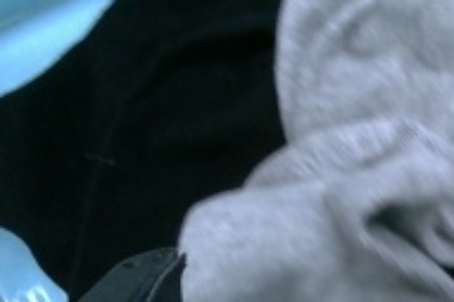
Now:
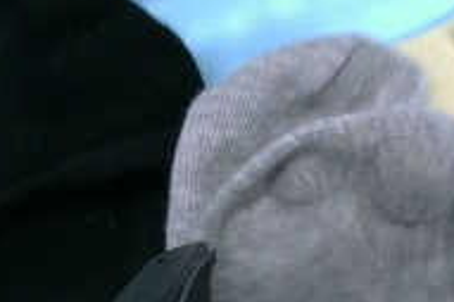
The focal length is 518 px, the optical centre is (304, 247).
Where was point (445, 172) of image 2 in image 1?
out of view
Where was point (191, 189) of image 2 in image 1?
[292, 40]
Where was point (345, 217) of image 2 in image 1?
[394, 65]
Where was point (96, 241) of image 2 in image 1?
[224, 86]
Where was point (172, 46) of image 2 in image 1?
out of view
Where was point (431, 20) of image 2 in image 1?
out of view
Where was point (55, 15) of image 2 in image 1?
out of view
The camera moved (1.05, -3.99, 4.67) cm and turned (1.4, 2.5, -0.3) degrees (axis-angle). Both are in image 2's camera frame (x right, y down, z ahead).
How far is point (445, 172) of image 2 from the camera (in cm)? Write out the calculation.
In image 1: out of view, so can't triangulate
Depth ≈ 8.6 cm
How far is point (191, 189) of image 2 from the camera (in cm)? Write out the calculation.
In image 1: (292, 40)
Lens distortion: small
With the camera's turn undone = (292, 40) rotated by (-1.4, -2.5, 0.3) degrees = (271, 54)
Shift in y = 54 − 189 = -135 px
Pixels from centre = 54 − 247 = -193 px
Depth = (focal length × move down − pixels from centre × move ahead) / shift = (518 × (-3.99) − (-193) × 4.67) / (-135) = (-2066.82 − (-901.31)) / (-135) = -1165.51 / (-135) = 8.6 cm
